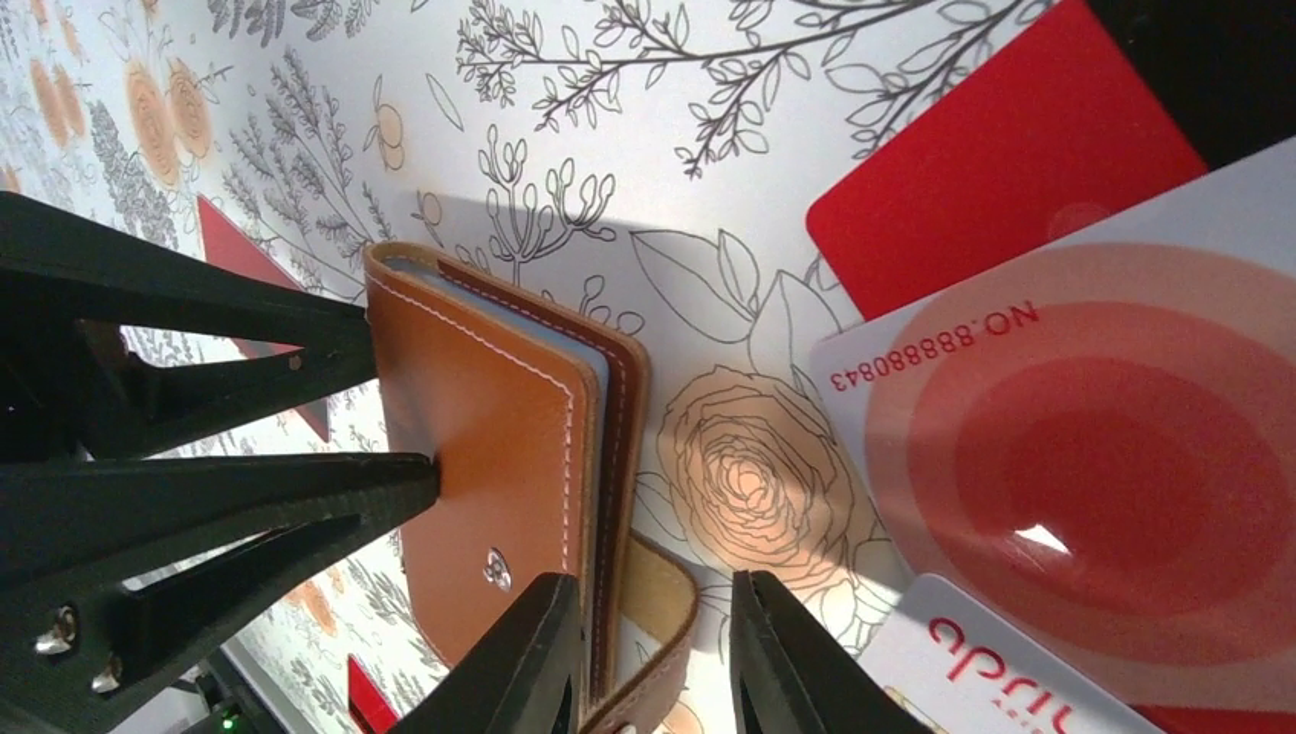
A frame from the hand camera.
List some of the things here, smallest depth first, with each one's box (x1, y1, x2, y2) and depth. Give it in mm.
- red card: [807, 0, 1207, 318]; 65 mm
- white and red card: [812, 139, 1296, 734]; 71 mm
- white card: [860, 575, 1160, 734]; 91 mm

